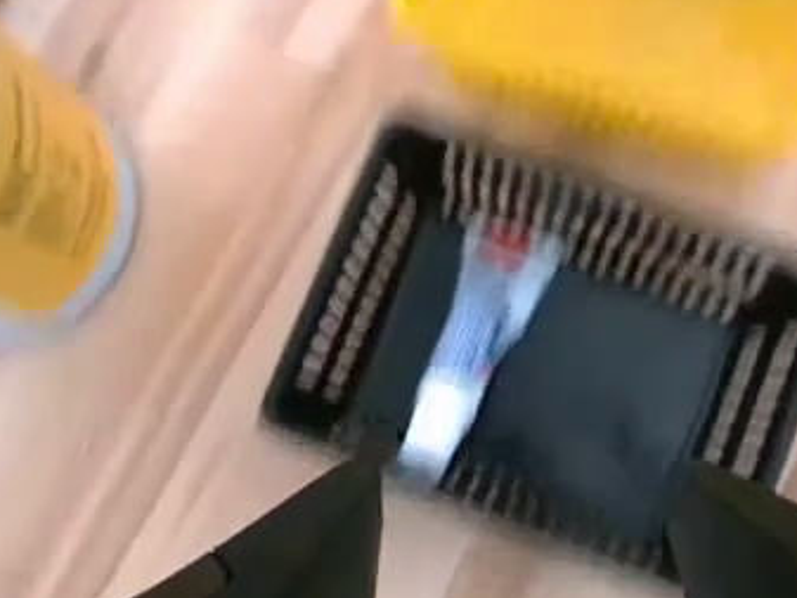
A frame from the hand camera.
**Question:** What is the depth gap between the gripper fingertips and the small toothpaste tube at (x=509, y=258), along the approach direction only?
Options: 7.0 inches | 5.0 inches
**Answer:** 7.0 inches

